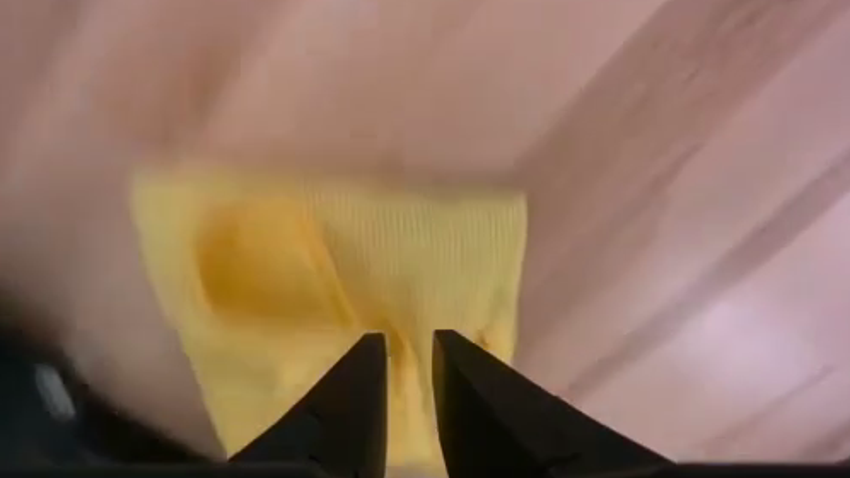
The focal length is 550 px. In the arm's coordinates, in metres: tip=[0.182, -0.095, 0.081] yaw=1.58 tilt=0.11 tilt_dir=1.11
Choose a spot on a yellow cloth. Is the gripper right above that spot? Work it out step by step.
Yellow cloth: at (294, 263)
Spot straight below the gripper: (359, 216)
Gap right in the picture: about -0.024 m
Gap up in the picture: about -0.017 m
Picture right, in the arm's axes = (cos(yaw), sin(yaw)) = (cos(1.58), sin(1.58)) = (-0.009, 1.000)
Picture up, in the arm's axes = (-sin(yaw), cos(yaw)) = (-1.000, -0.009)
Move = gap right * picture right + gap up * picture up = -0.024 * (-0.009, 1.000) + (-0.017) * (-1.000, -0.009) = (0.017, -0.024) m
Goal = tip + move = (0.182, -0.095) + (0.017, -0.024) = (0.199, -0.119) m
Distance to move = sqrt(0.017^2 + (-0.024)^2) = 0.029 m
Lined up (within 0.02 m)? 0.029 >= 0.02, so no
